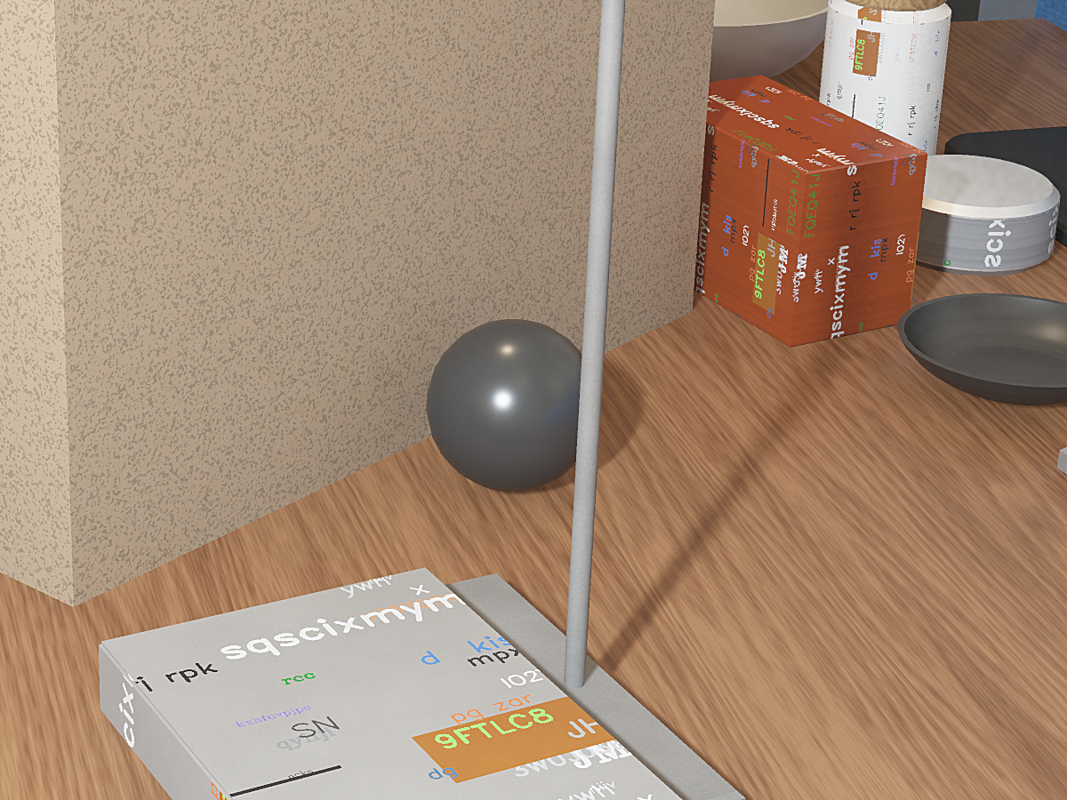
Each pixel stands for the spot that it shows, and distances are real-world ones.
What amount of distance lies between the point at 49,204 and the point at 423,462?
22.9cm

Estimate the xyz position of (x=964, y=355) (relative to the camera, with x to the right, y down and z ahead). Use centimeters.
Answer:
(19.0, -2.0, 114.6)

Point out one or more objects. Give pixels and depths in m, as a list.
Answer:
- can (985, 216): 1.231 m
- ball (507, 404): 0.971 m

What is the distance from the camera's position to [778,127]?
3.861ft

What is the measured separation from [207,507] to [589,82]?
0.823 ft

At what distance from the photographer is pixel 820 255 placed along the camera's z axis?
3.751 ft

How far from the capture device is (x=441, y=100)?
0.996 metres

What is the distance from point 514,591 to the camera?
2.991 feet

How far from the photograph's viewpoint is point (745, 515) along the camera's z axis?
39.43 inches

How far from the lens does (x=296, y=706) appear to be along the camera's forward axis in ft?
2.656

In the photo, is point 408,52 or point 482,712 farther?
point 408,52

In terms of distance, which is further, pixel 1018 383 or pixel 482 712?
pixel 1018 383

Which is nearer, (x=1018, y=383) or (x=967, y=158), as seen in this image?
(x=1018, y=383)

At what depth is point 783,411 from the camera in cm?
109.2

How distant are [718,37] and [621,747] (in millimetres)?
707

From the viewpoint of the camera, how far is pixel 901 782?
831 millimetres

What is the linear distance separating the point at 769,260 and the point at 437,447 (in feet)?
0.733

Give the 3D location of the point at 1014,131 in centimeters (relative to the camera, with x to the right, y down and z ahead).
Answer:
(26.3, -14.7, 142.4)
